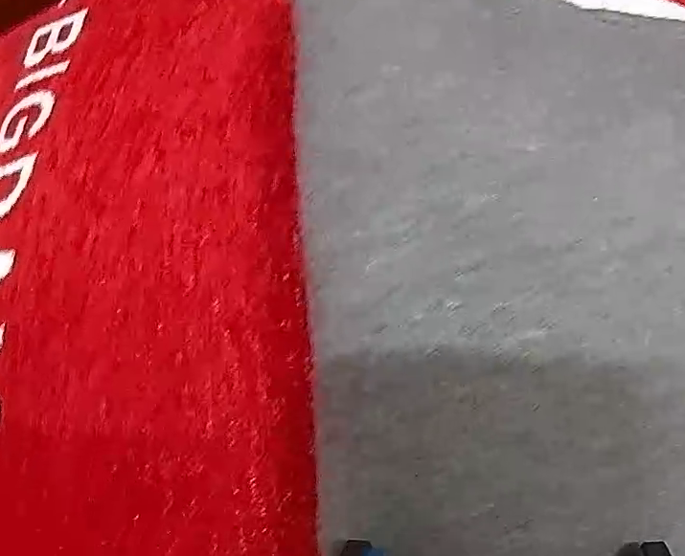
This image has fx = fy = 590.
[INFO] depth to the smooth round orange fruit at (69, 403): can't see any smooth round orange fruit
[INFO] depth reading for the spot at pixel (55, 69): 24.9 cm
[INFO] the spot at pixel (152, 107) vs the flat grey soft cloth at (595, 324) depth delta: 9.6 cm
[INFO] closest between the spot at pixel (664, 399) and the spot at pixel (55, 149): the spot at pixel (664, 399)
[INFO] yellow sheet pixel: no yellow sheet in view
